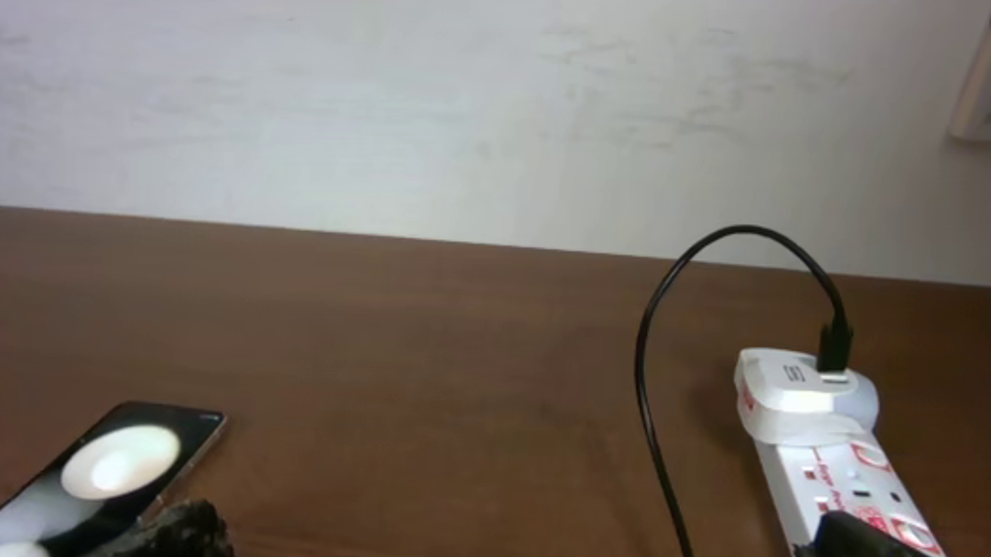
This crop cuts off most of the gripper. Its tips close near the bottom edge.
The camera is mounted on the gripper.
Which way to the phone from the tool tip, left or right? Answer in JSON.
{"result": "left"}
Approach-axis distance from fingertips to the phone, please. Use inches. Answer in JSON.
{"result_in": 7}
